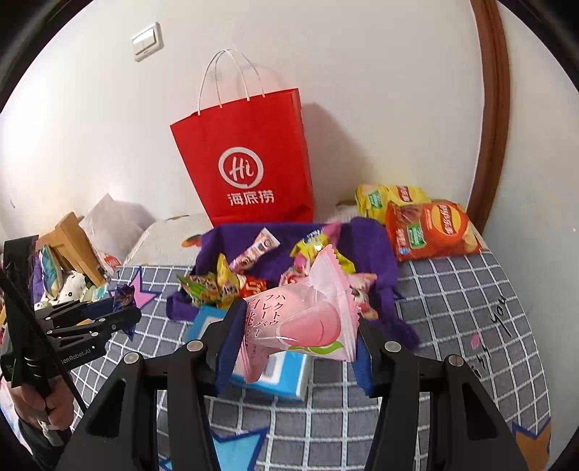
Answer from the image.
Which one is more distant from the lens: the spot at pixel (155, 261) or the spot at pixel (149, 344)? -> The spot at pixel (155, 261)
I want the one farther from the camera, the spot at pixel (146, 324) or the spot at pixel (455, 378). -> The spot at pixel (146, 324)
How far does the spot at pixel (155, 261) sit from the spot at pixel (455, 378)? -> ~564 millimeters
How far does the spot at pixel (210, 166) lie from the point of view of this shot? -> ~372 millimeters
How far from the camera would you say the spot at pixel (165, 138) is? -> ~444 millimeters
